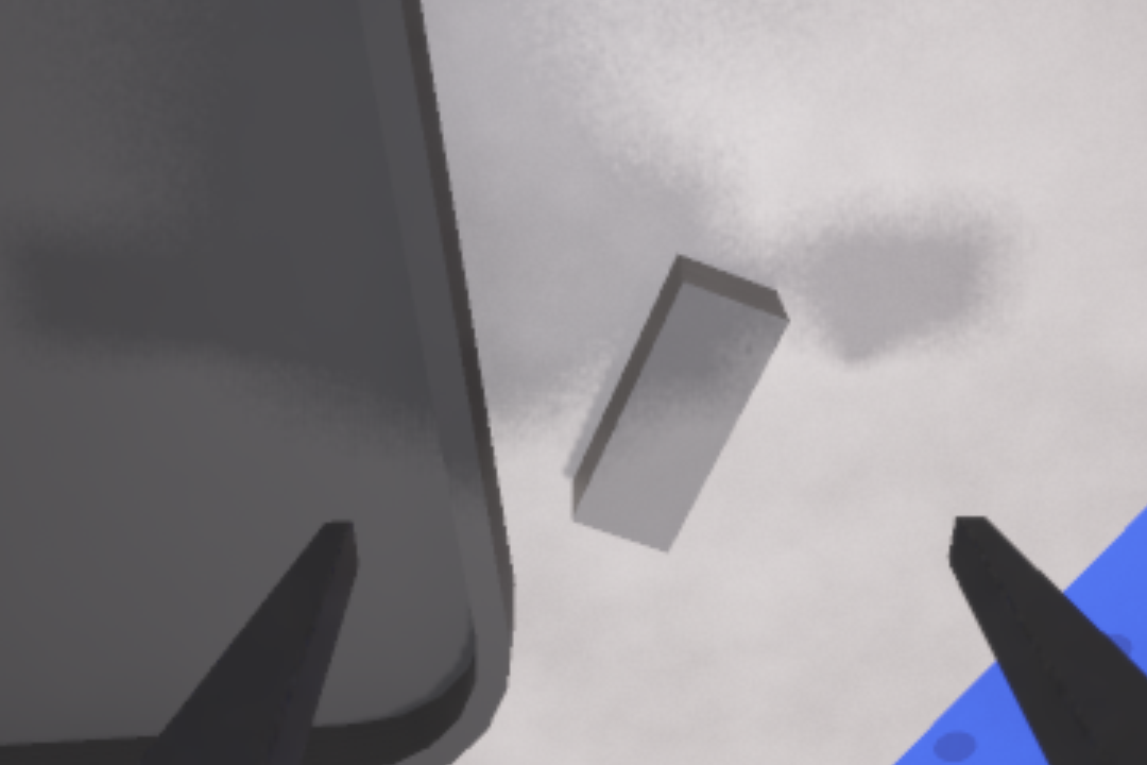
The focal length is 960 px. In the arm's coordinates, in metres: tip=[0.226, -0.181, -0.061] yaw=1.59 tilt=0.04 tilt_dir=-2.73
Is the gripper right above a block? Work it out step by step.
Block: pixel (677, 403)
Where the gripper would land: (641, 413)
Offset right in the picture ≈ 0.007 m
Offset up in the picture ≈ 0.003 m
Picture right, in the arm's axes = (cos(yaw), sin(yaw)) = (cos(1.59), sin(1.59)) = (-0.019, 1.000)
Picture up, in the arm's axes = (-sin(yaw), cos(yaw)) = (-1.000, -0.019)
Move = offset right × picture right + offset up × picture up = 0.007 × (-0.019, 1.000) + 0.003 × (-1.000, -0.019) = (-0.003, 0.007) m
Target = tip + move = (0.226, -0.181) + (-0.003, 0.007) = (0.223, -0.174) m
Distance to move = √((-0.003)² + 0.007²) = 0.008 m
Lined up (within 0.02 m)? 0.008 < 0.02, so yes
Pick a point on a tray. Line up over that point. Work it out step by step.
Tray: pixel (93, 234)
Where the gripper would land: (641, 413)
Offset right in the picture ≈ -0.106 m
Offset up in the picture ≈ 0.035 m
Picture right, in the arm's axes = (cos(yaw), sin(yaw)) = (cos(1.59), sin(1.59)) = (-0.019, 1.000)
Picture up, in the arm's axes = (-sin(yaw), cos(yaw)) = (-1.000, -0.019)
Move = offset right × picture right + offset up × picture up = -0.106 × (-0.019, 1.000) + 0.035 × (-1.000, -0.019) = (-0.033, -0.107) m
Target = tip + move = (0.226, -0.181) + (-0.033, -0.107) = (0.193, -0.288) m
Distance to move = √((-0.033)² + (-0.107)²) = 0.112 m
Lined up before moving (within 0.02 m)? 0.112 ≥ 0.02, so no
